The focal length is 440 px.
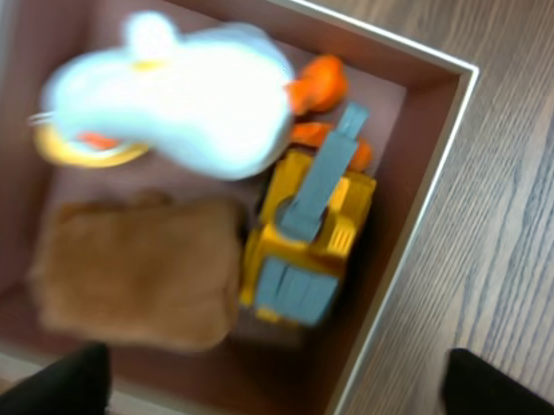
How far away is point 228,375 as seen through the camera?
246mm

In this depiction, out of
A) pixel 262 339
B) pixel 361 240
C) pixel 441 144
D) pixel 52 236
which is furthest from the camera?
pixel 262 339

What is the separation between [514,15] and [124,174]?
0.824 ft

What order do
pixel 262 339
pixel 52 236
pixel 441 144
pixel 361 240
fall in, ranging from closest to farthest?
1. pixel 441 144
2. pixel 52 236
3. pixel 361 240
4. pixel 262 339

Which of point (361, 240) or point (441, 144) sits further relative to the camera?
point (361, 240)

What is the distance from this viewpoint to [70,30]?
8.76 inches

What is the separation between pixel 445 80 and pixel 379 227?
0.256 feet

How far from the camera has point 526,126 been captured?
263mm

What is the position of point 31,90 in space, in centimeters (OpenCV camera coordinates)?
(-11.8, -5.6, 20.8)

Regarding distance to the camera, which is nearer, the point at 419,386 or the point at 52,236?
the point at 52,236

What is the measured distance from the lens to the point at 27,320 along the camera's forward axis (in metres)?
0.231

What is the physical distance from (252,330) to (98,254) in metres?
0.124

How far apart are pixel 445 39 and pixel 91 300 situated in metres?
0.239

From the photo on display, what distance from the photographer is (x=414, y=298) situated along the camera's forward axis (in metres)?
0.286

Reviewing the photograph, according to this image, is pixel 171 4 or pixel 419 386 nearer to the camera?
pixel 171 4

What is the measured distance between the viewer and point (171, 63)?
19.5cm

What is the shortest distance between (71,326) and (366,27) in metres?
0.186

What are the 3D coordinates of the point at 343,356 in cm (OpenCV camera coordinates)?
(3.3, 7.3, 21.1)

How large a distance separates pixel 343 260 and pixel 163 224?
9.0cm

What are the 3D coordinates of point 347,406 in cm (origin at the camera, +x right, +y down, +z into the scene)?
(5.0, 14.0, 30.2)

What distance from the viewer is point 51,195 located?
0.266 metres

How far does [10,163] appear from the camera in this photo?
0.213 m

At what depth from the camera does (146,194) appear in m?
0.267
